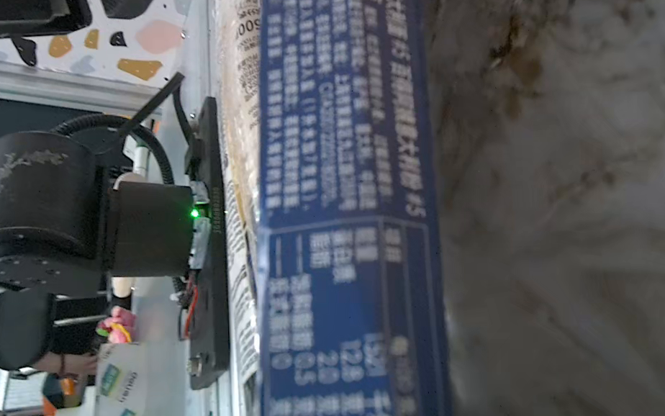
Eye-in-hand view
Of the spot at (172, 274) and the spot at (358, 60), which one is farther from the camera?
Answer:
The spot at (172, 274)
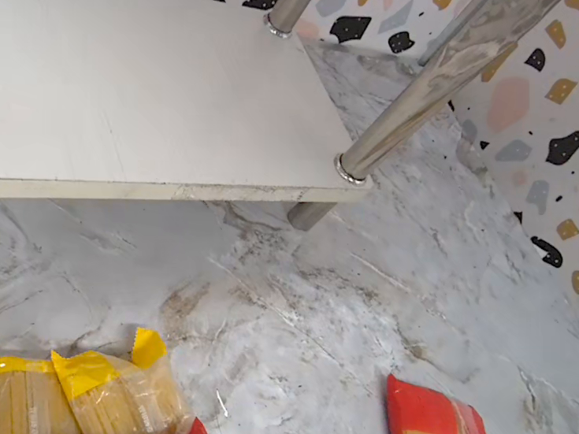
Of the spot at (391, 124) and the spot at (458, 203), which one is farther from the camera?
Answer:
The spot at (458, 203)
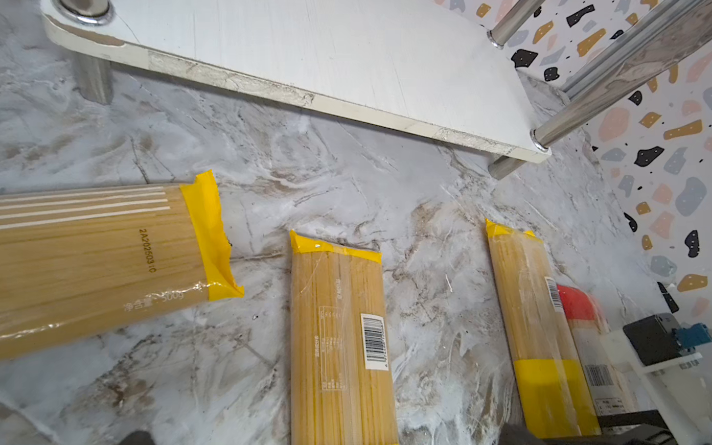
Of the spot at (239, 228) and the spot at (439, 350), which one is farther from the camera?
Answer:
The spot at (439, 350)
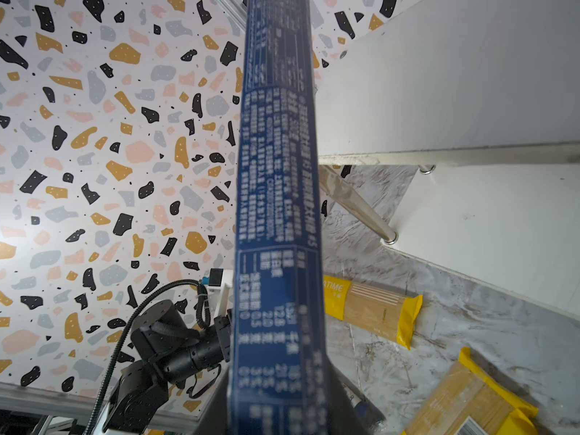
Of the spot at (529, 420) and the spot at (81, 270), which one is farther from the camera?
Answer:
The spot at (81, 270)
